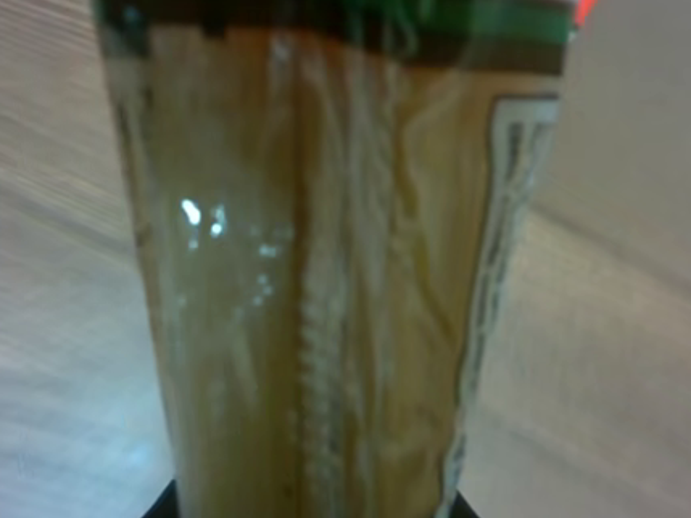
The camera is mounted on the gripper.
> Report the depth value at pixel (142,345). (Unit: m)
About 0.322 m.
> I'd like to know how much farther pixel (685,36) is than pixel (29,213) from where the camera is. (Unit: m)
About 0.133 m.
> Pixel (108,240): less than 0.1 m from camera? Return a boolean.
False
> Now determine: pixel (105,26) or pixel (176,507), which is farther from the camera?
Pixel (105,26).
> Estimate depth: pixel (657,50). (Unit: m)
About 0.453 m.
